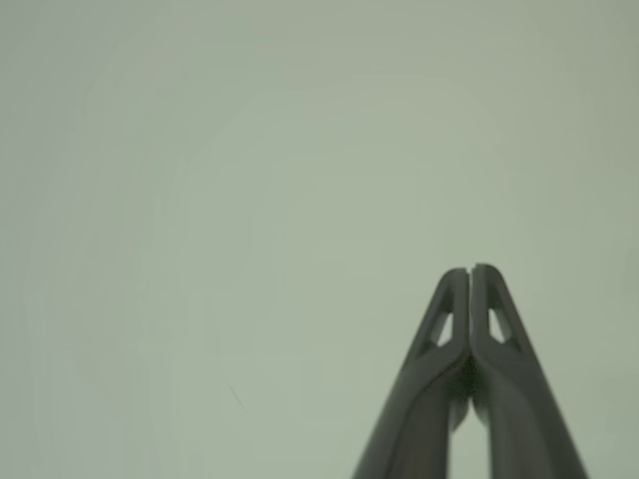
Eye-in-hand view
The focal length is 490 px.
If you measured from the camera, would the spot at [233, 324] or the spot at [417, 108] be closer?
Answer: spot at [417, 108]
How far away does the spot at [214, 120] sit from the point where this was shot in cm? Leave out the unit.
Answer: 50.7
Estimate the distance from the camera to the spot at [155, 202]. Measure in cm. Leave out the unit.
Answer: 54.9
